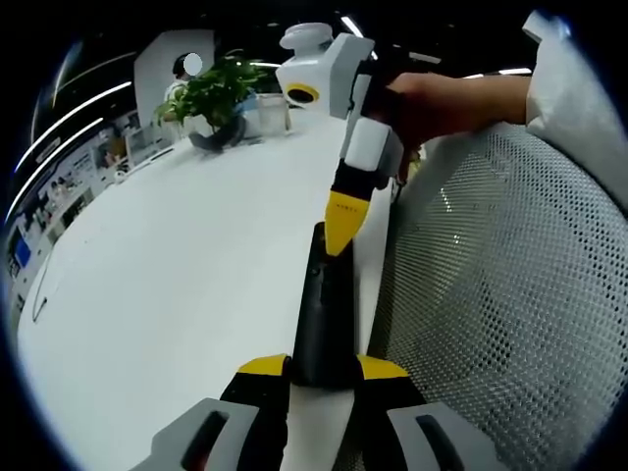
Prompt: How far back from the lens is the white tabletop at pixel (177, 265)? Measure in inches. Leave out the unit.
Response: 7.4

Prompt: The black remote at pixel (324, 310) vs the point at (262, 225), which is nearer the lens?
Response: black remote at pixel (324, 310)

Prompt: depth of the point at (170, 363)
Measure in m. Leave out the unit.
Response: 0.113

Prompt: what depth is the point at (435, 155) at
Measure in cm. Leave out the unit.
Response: 18.8

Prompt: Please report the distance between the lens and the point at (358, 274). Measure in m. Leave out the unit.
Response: 0.179

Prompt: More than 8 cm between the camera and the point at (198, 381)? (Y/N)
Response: Y

